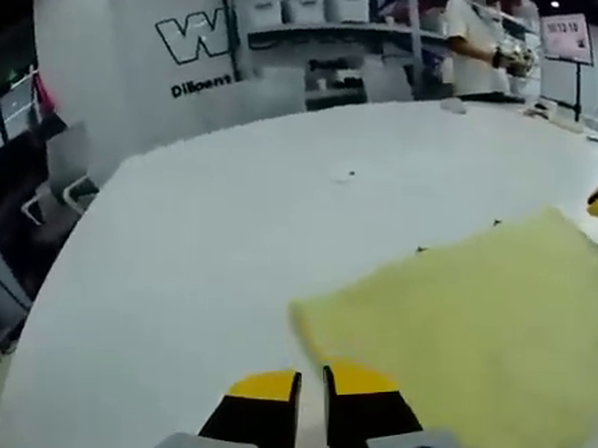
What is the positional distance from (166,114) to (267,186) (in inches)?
89.02

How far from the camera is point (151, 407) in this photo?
5.59 inches

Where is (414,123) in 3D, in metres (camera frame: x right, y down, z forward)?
(0.320, -0.284, 0.709)

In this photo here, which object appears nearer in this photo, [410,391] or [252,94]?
[410,391]

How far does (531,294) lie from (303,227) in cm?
24.4

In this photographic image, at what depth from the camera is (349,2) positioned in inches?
65.39

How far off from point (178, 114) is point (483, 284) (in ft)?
8.436

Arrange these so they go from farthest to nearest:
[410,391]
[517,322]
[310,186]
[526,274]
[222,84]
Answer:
1. [222,84]
2. [310,186]
3. [526,274]
4. [517,322]
5. [410,391]

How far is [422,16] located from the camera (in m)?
2.161

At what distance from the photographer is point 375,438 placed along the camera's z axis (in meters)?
0.058

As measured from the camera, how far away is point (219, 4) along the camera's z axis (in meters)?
1.900

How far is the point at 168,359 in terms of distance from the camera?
17.8cm

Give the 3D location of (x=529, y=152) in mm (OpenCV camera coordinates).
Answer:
(541, -179, 488)

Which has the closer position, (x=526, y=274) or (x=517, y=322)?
(x=517, y=322)

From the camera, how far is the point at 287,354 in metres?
0.177

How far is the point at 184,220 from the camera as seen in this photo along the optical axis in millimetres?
361

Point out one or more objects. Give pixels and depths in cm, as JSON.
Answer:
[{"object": "person", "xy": [481, 43], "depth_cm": 101.4}, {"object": "pale yellow garment", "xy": [491, 350], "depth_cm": 14.7}, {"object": "white table", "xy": [224, 243], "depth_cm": 30.3}]

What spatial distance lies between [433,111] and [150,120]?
221.6 centimetres
